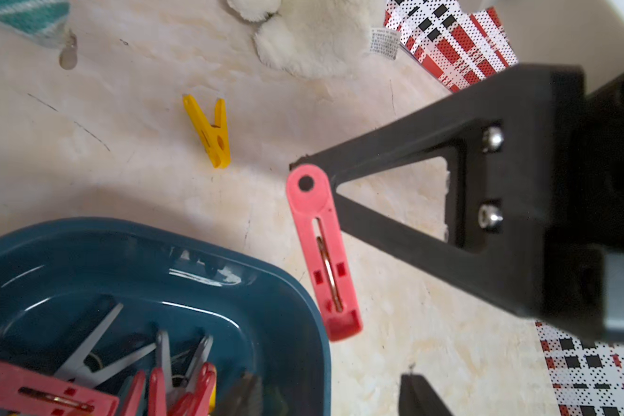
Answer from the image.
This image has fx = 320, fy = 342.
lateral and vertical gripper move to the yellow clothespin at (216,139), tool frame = 8 cm left / 3 cm up.
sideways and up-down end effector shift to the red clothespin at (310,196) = 1 cm left / 5 cm up.
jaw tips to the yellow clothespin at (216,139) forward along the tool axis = 17 cm.
